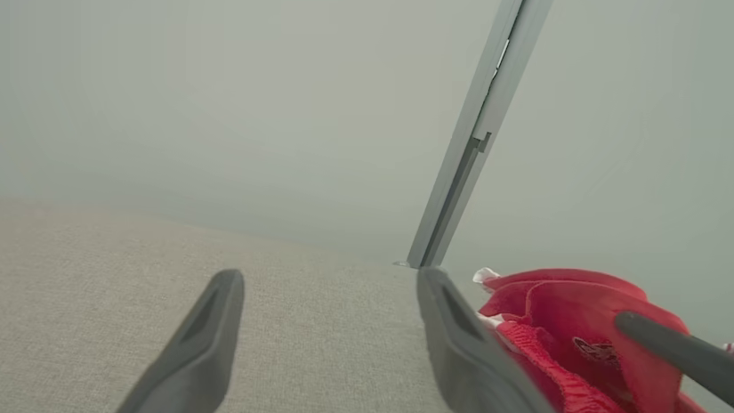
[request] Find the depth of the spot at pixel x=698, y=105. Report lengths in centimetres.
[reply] 77.0 cm.
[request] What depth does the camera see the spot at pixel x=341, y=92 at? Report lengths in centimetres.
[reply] 69.8 cm.
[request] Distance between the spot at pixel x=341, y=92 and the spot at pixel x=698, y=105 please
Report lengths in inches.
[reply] 23.6 in.
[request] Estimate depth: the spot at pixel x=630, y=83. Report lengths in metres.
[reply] 0.745 m.
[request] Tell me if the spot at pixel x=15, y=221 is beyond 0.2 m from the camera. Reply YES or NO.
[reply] YES.
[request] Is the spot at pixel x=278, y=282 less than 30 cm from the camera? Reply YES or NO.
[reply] NO.
